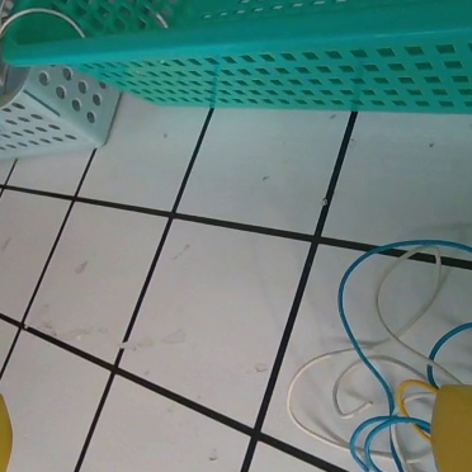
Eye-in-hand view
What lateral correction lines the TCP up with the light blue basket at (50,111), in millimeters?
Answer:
left 107 millimeters
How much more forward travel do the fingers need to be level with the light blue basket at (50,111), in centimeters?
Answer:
around 26.4 centimeters
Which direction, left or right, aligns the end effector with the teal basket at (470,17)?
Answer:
right
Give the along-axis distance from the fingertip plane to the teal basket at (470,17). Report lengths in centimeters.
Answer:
around 8.4 centimeters
